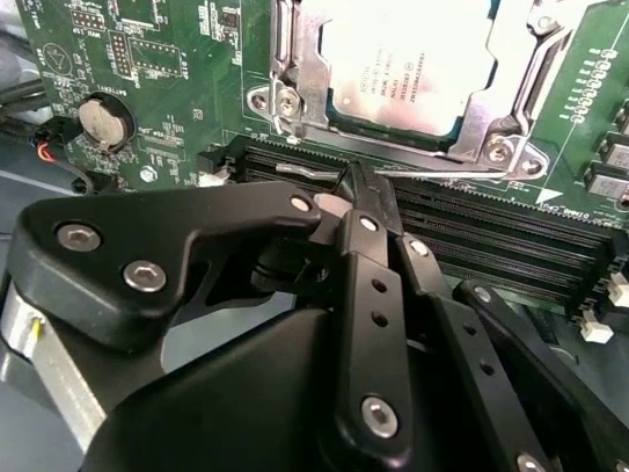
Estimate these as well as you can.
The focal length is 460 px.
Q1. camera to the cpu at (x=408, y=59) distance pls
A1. The cpu at (x=408, y=59) sits about 12.8cm away.

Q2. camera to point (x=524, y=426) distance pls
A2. Point (x=524, y=426) sits about 7.8cm away.

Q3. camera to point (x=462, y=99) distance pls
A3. Point (x=462, y=99) sits about 13.2cm away.

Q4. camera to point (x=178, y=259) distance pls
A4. Point (x=178, y=259) sits about 8.1cm away.

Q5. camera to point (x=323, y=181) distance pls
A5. Point (x=323, y=181) sits about 16.9cm away.

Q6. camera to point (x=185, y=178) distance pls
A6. Point (x=185, y=178) sits about 19.3cm away.

